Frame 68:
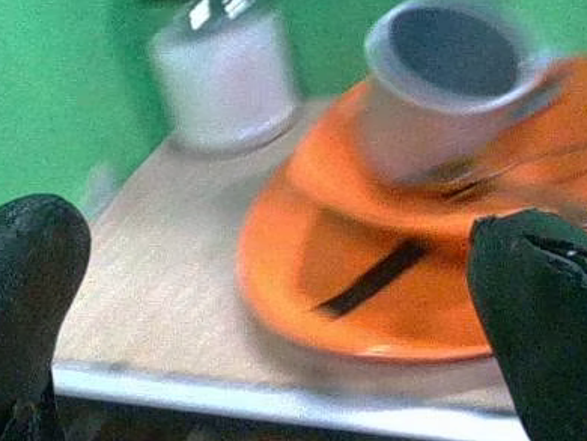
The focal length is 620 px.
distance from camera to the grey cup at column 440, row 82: 348 mm
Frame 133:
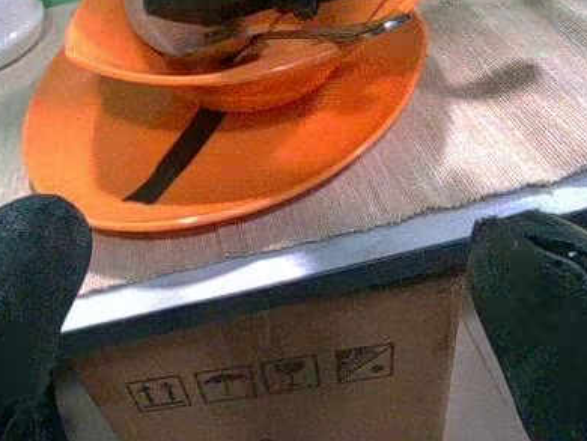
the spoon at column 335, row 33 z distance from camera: 262 mm
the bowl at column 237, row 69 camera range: 268 mm
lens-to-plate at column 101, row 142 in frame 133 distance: 316 mm
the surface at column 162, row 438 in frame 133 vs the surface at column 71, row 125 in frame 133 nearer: The surface at column 71, row 125 in frame 133
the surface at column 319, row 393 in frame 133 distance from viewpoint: 562 mm
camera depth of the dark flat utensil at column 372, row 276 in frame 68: 329 mm
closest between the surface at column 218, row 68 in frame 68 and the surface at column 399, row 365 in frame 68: The surface at column 399, row 365 in frame 68
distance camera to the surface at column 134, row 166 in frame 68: 495 mm
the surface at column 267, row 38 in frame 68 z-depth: 473 mm
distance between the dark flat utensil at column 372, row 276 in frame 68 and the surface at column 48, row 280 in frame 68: 258 mm
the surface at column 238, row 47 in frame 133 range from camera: 293 mm
